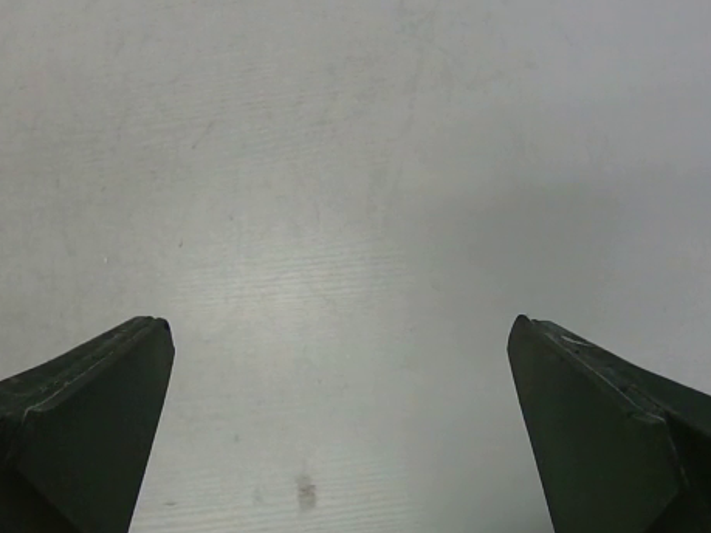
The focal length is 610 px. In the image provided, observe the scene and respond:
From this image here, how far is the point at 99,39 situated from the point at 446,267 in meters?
0.304

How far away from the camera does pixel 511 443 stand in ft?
1.199

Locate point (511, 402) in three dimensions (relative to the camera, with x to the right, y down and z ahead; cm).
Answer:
(9.3, 8.1, 36.9)

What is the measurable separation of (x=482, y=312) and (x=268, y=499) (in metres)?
0.174

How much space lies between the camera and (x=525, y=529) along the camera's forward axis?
14.07 inches

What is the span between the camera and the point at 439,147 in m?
0.399

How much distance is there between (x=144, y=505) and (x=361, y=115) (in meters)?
0.287

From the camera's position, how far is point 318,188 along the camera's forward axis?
40.3 cm

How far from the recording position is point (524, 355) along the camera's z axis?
0.469 feet

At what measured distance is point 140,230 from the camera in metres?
0.412

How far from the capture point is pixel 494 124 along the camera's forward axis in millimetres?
397

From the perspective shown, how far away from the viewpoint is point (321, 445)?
377 millimetres

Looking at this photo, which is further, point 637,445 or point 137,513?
point 137,513

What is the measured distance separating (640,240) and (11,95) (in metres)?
0.450

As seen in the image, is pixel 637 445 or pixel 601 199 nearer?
pixel 637 445

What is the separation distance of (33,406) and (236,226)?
12.67 inches

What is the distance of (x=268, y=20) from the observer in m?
0.427

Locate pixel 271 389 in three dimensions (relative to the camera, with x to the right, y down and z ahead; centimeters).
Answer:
(-5.3, 7.7, 38.5)

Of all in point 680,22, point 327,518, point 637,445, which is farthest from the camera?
point 680,22

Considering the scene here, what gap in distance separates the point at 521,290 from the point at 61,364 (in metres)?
0.313

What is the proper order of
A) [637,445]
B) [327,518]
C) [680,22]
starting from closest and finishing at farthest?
1. [637,445]
2. [327,518]
3. [680,22]

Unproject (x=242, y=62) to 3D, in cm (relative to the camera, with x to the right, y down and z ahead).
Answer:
(-8.0, -14.4, 42.4)

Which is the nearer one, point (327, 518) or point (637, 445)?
point (637, 445)
